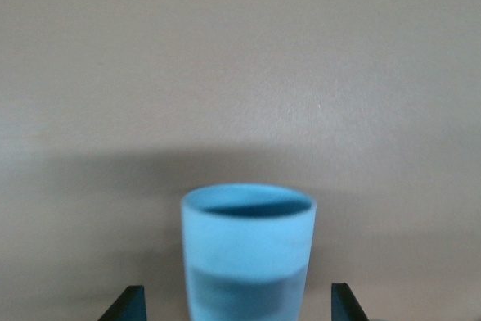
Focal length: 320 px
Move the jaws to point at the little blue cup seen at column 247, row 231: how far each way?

0.2 inches to the right; 1.3 inches up.

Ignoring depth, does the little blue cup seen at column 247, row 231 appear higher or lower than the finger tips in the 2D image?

Higher.

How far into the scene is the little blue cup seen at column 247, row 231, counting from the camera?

6.0 inches.

